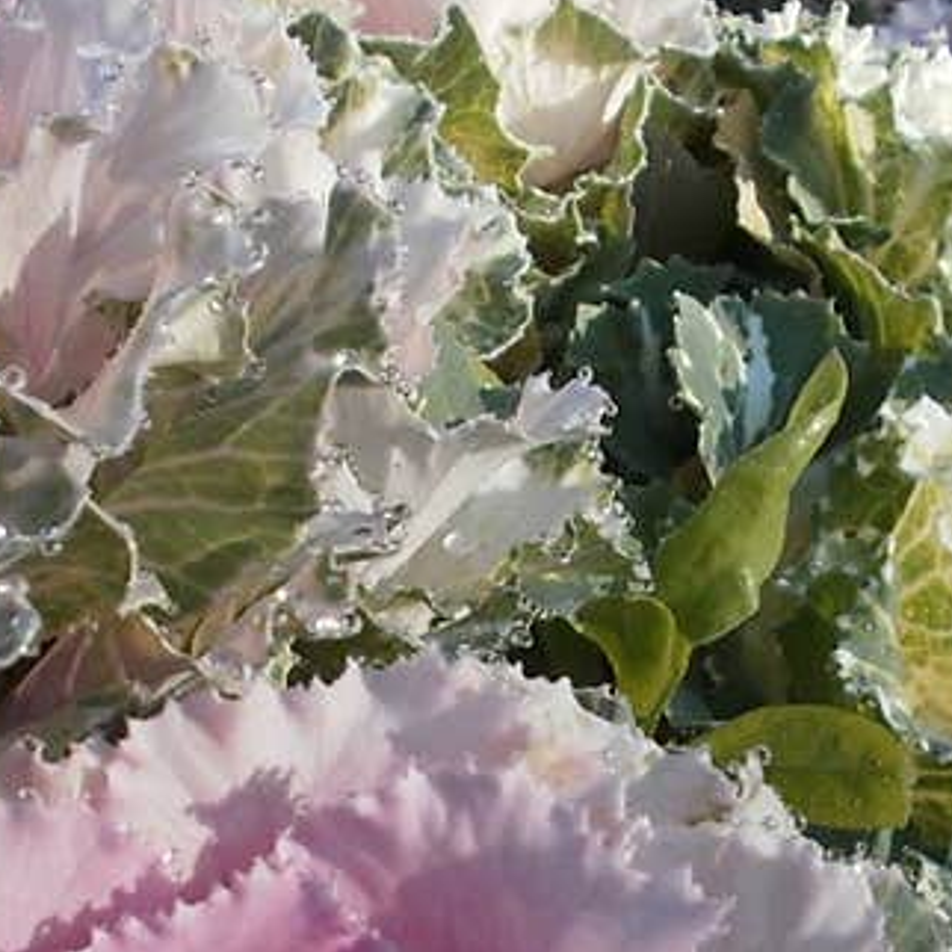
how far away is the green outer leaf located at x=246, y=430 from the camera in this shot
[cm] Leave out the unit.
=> 64.3
